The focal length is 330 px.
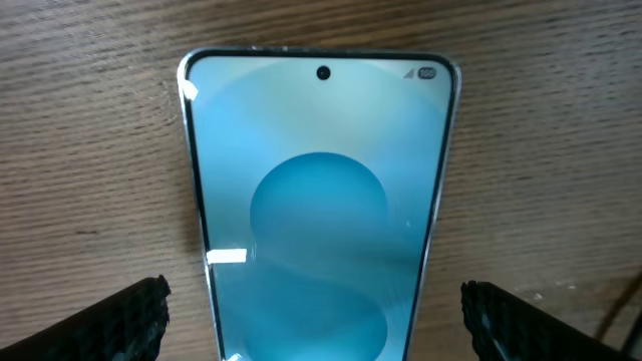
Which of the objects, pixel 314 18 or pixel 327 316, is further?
pixel 327 316

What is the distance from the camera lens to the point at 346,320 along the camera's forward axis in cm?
11.5

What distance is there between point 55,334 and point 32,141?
60 millimetres

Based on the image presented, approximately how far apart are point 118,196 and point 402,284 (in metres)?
0.10

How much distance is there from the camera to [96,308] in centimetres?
7.2

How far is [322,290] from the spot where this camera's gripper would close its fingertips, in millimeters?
14

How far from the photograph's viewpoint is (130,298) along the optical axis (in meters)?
0.08

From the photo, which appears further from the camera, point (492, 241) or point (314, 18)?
point (492, 241)

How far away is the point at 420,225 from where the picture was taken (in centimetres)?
10.2

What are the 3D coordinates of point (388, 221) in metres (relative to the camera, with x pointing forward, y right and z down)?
(0.100, 0.021, 0.012)

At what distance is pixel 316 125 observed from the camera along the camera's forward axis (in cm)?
8.7

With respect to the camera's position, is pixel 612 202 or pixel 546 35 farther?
pixel 612 202

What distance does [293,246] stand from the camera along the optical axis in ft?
0.33

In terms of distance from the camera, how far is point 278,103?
85 mm

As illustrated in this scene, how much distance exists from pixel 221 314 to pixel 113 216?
4.8 cm

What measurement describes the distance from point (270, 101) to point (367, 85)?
25mm

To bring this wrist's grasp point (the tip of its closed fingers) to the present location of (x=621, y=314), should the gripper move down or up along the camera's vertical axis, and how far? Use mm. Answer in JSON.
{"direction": "down", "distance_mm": 21}

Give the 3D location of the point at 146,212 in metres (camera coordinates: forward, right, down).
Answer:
(0.102, -0.055, 0.010)

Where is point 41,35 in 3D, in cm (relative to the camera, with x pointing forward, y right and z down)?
(8.2, -7.1, -3.7)

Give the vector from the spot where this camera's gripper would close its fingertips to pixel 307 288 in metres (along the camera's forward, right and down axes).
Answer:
(0.013, -0.004, 0.002)

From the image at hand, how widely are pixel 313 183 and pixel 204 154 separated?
1.23 inches

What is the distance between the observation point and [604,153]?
10.4 cm

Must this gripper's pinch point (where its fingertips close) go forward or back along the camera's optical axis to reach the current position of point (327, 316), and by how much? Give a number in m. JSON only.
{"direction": "forward", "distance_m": 0.018}

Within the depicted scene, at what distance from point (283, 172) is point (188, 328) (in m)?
0.08

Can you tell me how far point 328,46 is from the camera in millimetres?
87
